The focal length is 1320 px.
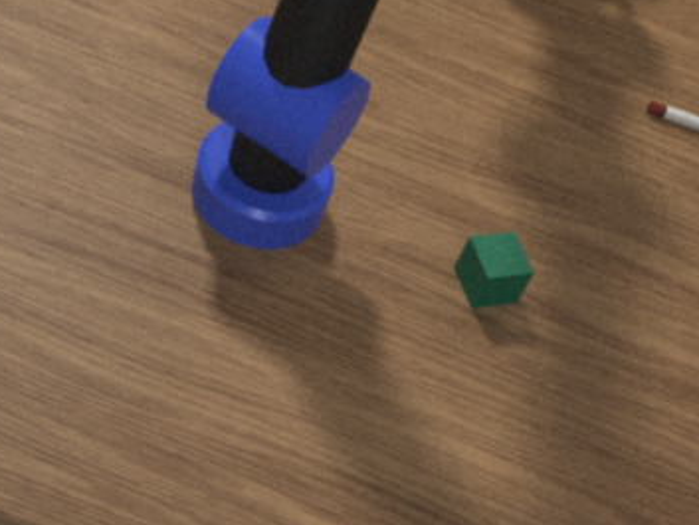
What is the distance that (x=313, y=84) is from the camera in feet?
2.41

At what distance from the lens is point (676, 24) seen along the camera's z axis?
106.1 centimetres

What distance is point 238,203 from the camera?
2.585 ft

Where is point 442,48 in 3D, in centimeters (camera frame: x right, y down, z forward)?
(6.8, -15.6, 97.3)

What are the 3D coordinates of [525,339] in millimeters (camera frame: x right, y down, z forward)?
(110, 48, 826)

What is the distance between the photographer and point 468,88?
95.4 centimetres

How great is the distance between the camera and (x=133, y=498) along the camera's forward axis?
0.69 meters

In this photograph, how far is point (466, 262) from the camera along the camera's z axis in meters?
0.83

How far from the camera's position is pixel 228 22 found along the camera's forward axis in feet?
3.06

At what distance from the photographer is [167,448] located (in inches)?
28.16

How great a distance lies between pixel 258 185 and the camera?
2.602 ft
